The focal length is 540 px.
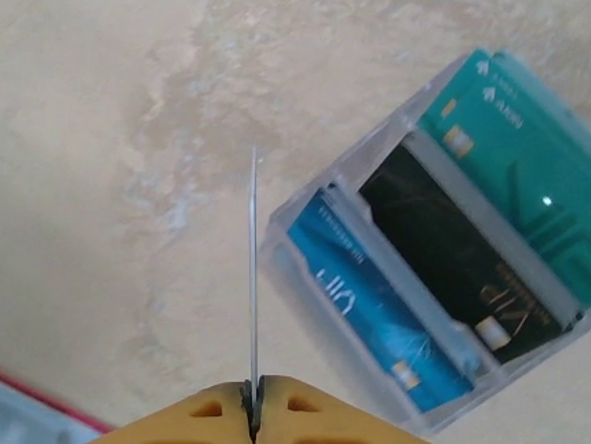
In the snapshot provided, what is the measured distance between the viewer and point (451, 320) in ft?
0.67

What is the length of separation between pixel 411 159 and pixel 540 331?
0.245ft

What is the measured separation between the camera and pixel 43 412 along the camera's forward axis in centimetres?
25.8

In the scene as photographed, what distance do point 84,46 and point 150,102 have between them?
59 millimetres

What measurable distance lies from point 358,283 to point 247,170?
0.303 feet

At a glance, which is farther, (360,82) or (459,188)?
(360,82)

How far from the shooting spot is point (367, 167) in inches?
8.64

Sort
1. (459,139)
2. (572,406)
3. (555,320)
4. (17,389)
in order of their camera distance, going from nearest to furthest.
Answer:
(555,320) → (459,139) → (572,406) → (17,389)

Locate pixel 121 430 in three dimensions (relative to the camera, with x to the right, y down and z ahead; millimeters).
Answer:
(-24, 28, 72)

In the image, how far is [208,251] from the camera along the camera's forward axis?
0.27 metres

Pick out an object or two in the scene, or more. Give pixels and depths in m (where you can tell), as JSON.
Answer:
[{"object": "credit card", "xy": [254, 283]}, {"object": "teal card", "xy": [533, 173], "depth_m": 0.197}, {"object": "black card", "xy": [451, 247], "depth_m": 0.206}, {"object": "blue card", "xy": [368, 312], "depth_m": 0.221}]

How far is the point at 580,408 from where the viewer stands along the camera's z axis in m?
0.24

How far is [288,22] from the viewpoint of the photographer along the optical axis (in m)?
0.29

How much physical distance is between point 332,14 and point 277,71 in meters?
0.04

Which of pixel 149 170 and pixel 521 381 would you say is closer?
pixel 521 381

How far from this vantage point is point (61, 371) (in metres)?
0.27

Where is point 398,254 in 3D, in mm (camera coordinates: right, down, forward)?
(39, 12, 212)

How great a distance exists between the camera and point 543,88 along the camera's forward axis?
0.625ft
